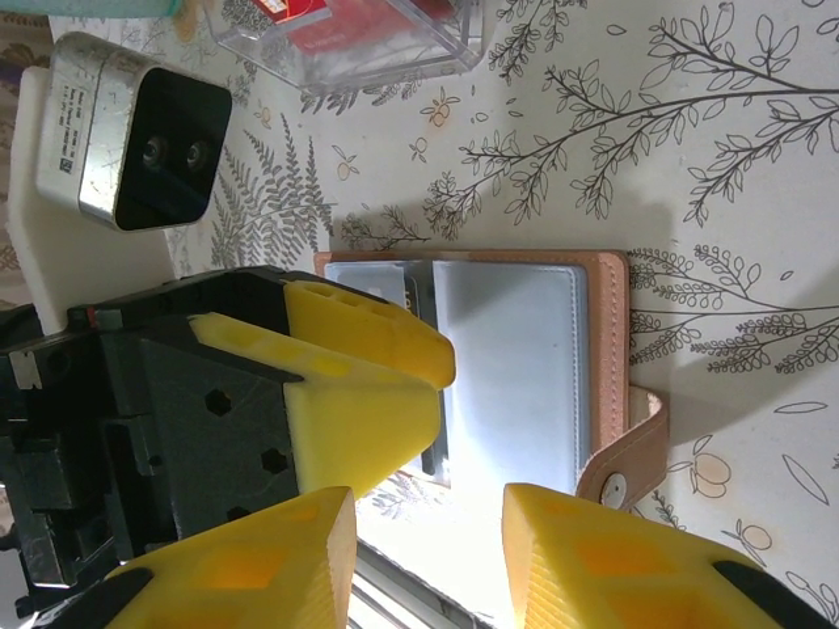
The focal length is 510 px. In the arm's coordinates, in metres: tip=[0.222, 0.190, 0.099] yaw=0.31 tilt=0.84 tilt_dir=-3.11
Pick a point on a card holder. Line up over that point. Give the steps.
Card holder: at (627, 416)
Going straight down, the gripper lands at: (641, 384)
Error right in the picture ≈ -0.002 m
Error up in the picture ≈ -0.011 m
Picture right, in the arm's axes = (cos(yaw), sin(yaw)) = (cos(0.31), sin(0.31)) = (0.952, 0.305)
Picture up, in the arm's axes = (-sin(yaw), cos(yaw)) = (-0.305, 0.952)
Move = error right × picture right + error up × picture up = -0.002 × (0.952, 0.305) + (-0.011) × (-0.305, 0.952) = (0.001, -0.011) m
Target = tip + move = (0.222, 0.190) + (0.001, -0.011) = (0.223, 0.179) m
Distance to move = √(0.001² + (-0.011)²) = 0.011 m
Lined up already (within 0.02 m)? 0.011 < 0.02, so yes
